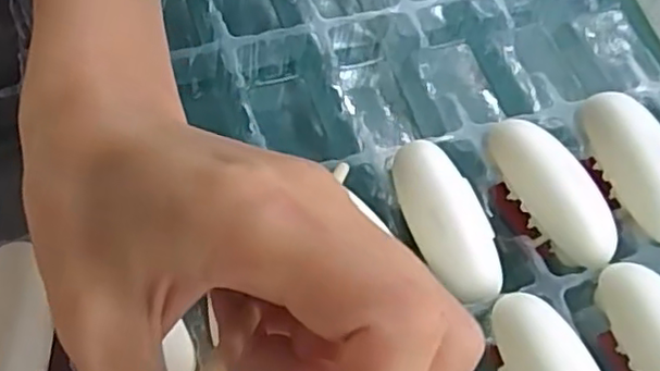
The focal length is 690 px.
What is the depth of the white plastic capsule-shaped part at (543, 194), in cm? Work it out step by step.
Edges: (501, 121), (605, 265)
Actual size ≈ 7.1 cm
Size in the image = sqrt((605 - 501)^2 + (265 - 121)^2) = 178 px
Depth = focal length * actual size / size in the image = 690 * 7.1 / 178 = 27.5 cm
